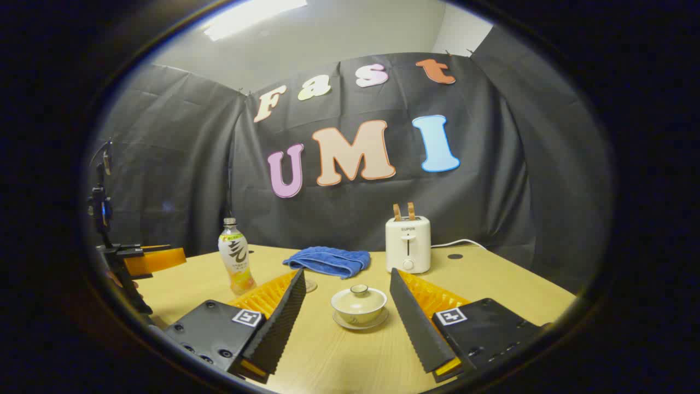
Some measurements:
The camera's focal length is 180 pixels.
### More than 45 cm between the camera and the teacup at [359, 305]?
no

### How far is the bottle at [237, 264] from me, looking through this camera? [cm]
27.7 cm

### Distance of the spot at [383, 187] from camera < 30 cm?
no

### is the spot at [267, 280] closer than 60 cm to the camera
yes

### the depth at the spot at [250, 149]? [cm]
100.5 cm

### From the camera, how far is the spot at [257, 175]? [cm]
97.8 cm

